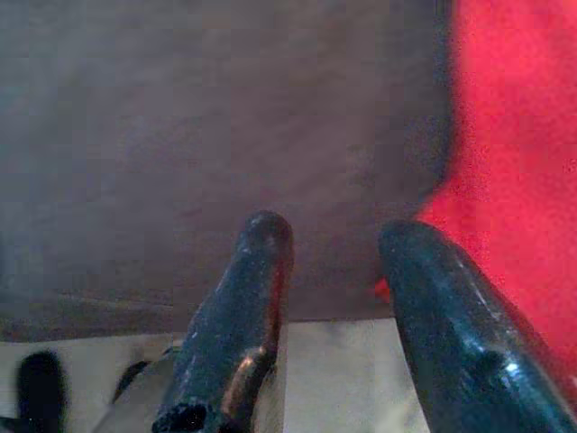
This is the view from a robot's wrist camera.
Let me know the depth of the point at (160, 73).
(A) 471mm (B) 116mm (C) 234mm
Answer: C
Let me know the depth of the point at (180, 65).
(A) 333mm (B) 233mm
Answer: B
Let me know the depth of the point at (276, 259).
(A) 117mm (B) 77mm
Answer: B
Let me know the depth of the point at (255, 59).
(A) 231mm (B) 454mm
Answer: A
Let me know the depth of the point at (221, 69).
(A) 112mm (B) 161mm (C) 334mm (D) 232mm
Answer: D
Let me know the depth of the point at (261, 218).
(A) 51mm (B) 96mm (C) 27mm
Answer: B
